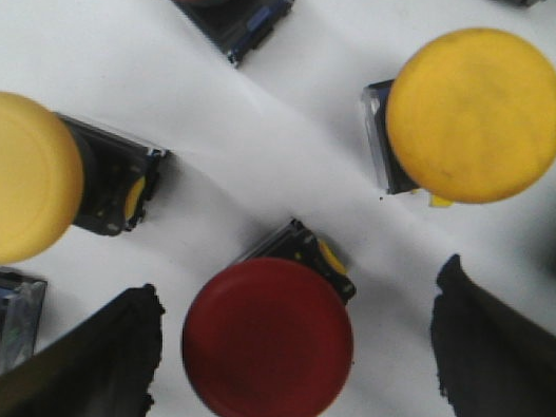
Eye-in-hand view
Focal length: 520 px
Between the point at [470, 317] and the point at [414, 405], the one lying at greater depth is the point at [414, 405].
The camera depth at the red button located at [268, 343] is eleven centimetres.
The depth of the point at [60, 15] is nineteen centimetres.
Comparing how far the point at [202, 231] and the point at [40, 152] are from the camera, the farther is the point at [202, 231].
